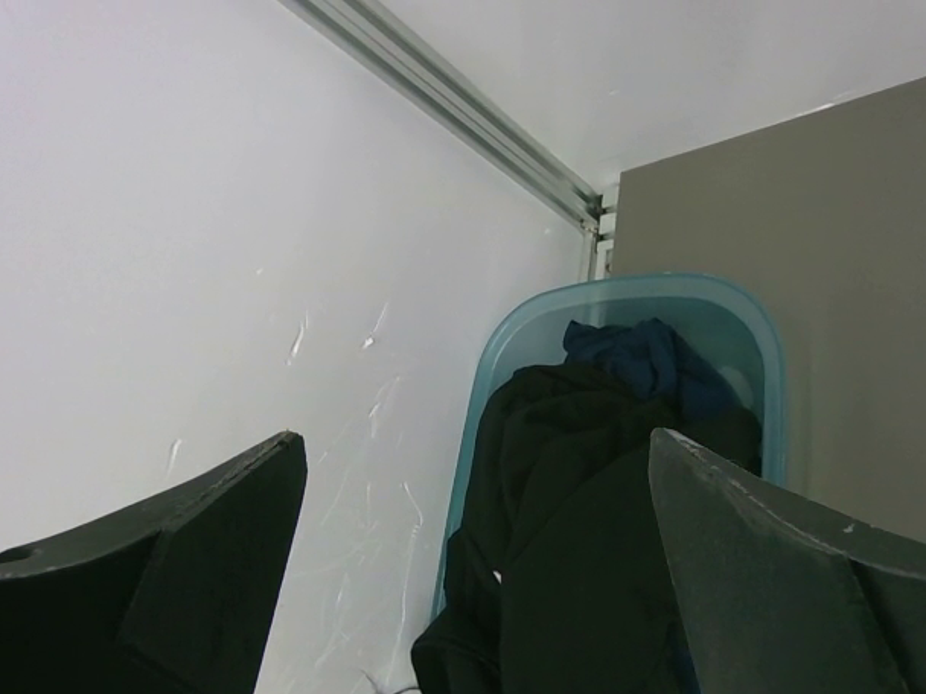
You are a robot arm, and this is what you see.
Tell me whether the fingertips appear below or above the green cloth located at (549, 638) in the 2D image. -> above
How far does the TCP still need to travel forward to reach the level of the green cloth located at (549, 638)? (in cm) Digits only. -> 2.6
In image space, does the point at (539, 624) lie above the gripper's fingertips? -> no
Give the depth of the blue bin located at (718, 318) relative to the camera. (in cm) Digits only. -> 40.3
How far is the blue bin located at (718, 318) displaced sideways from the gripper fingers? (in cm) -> right 16.5
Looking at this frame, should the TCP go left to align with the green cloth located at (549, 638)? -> no
